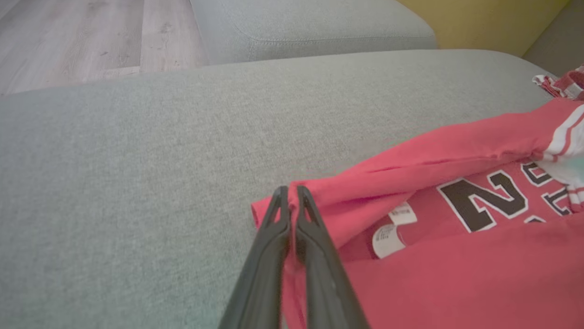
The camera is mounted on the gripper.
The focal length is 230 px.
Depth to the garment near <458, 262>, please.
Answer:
5.6 inches
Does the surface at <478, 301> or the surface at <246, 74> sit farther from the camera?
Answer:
the surface at <246, 74>
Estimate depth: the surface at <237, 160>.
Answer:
7.0 inches
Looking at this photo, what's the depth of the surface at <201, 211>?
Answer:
5.9 inches
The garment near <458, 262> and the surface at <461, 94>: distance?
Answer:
9.2 inches
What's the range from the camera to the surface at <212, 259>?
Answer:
5.2 inches
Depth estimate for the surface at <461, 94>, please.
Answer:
11.2 inches
